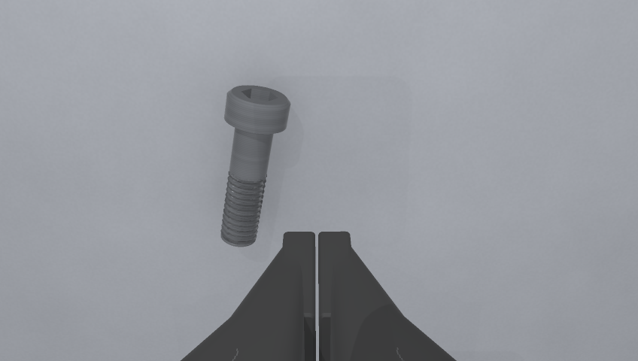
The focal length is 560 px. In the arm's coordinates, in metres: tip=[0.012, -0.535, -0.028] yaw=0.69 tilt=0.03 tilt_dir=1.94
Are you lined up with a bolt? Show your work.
Bolt: at (250, 157)
Spot straight below the gripper: (315, 190)
Offset right in the picture ~ -0.016 m
Offset up in the picture ~ 0.016 m
Picture right, in the arm's axes = (cos(yaw), sin(yaw)) = (cos(0.69), sin(0.69)) = (0.771, 0.637)
Picture up, in the arm's axes = (-sin(yaw), cos(yaw)) = (-0.637, 0.771)
Move = offset right * picture right + offset up * picture up = -0.016 * (0.771, 0.637) + 0.016 * (-0.637, 0.771) = (-0.023, 0.002) m
Goal = tip + move = (0.012, -0.535) + (-0.023, 0.002) = (-0.011, -0.533) m
Distance to move = sqrt((-0.023)**2 + 0.002**2) = 0.023 m
Lined up (within 0.02 m)? 0.023 >= 0.02, so no
